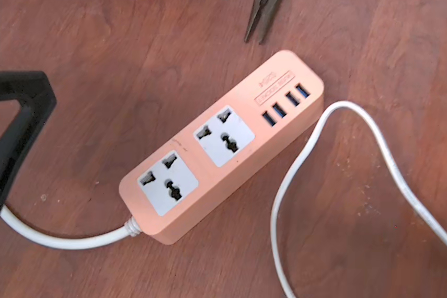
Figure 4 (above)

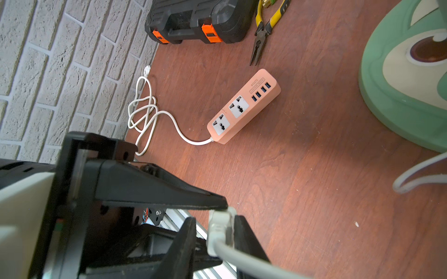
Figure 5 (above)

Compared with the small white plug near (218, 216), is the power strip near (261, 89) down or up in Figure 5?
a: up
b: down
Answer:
a
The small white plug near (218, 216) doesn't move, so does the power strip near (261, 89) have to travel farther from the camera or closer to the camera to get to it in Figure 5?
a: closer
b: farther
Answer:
a
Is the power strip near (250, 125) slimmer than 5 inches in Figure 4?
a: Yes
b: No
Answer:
a
